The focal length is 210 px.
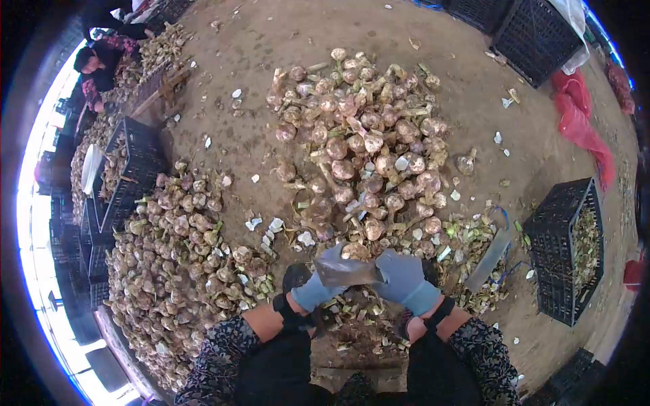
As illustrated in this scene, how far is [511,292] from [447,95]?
0.742m

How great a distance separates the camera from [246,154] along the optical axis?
62.2cm

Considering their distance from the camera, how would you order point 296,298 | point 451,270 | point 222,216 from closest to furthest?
1. point 296,298
2. point 451,270
3. point 222,216

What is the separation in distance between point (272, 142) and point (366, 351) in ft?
2.383

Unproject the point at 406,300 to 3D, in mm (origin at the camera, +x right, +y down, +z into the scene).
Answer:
(126, 176, 319)

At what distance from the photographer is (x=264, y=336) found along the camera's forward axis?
0.911 ft

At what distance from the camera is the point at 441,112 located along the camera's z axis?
0.564 m

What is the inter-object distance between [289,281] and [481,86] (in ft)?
3.093

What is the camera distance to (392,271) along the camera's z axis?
1.116 feet

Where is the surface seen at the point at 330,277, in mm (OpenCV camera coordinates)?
(-6, 112, 287)

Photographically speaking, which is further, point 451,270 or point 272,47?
point 272,47

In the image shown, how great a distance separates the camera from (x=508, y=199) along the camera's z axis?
20.55 inches

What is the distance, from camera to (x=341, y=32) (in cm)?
63.6

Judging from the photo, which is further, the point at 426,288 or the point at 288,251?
the point at 288,251

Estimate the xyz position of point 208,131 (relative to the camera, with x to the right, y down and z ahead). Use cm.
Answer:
(-47.6, -25.8, 64.9)

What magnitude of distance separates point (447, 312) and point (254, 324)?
33.4cm

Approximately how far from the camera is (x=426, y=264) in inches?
20.25

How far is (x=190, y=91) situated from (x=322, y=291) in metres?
1.003

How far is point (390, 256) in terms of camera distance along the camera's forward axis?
0.355 m

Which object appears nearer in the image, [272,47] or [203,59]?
[272,47]

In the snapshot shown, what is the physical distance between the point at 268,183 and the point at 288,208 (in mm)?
98

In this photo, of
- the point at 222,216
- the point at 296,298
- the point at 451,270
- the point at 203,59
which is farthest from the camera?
the point at 203,59

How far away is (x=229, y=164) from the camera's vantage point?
626mm
